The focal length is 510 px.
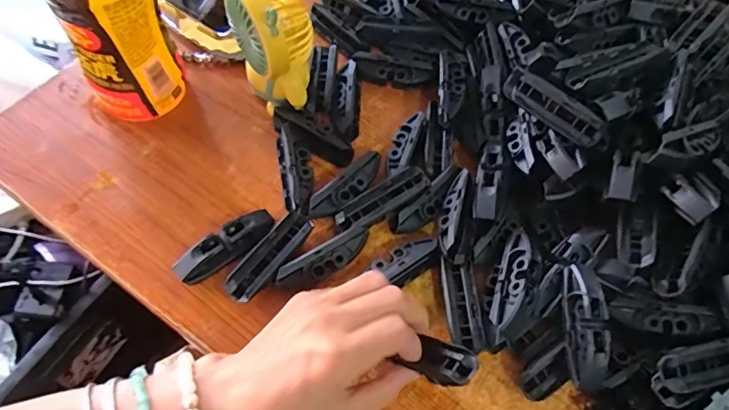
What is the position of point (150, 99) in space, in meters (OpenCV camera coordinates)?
(-0.163, -0.081, 0.391)

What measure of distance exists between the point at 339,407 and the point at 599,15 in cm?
33.4

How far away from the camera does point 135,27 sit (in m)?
0.341

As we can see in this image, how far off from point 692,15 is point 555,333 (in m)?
0.272

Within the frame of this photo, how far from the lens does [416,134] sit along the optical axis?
0.396m

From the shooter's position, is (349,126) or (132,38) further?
(349,126)

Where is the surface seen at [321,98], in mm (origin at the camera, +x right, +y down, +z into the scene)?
(-35, -86, 414)

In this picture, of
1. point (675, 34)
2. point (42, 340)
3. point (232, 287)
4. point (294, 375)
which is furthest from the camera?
point (42, 340)

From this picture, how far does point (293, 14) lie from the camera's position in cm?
34.6

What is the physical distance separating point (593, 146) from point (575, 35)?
9.9 cm

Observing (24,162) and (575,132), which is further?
(24,162)

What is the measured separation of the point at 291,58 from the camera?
36.0cm

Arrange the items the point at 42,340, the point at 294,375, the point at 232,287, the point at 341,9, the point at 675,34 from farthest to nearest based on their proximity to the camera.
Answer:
1. the point at 42,340
2. the point at 341,9
3. the point at 675,34
4. the point at 232,287
5. the point at 294,375

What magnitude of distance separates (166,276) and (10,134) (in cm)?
18.4

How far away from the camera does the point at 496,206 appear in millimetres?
351

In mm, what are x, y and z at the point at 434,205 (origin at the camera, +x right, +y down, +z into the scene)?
(51, 0, 374)

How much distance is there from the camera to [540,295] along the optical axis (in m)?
0.331

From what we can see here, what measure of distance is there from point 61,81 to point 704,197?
48.2 centimetres

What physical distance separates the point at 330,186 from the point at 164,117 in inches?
6.09

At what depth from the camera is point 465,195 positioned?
0.364 metres

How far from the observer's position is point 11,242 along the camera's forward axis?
2.301ft

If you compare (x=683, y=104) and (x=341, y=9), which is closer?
(x=683, y=104)

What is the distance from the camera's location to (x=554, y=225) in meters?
0.367
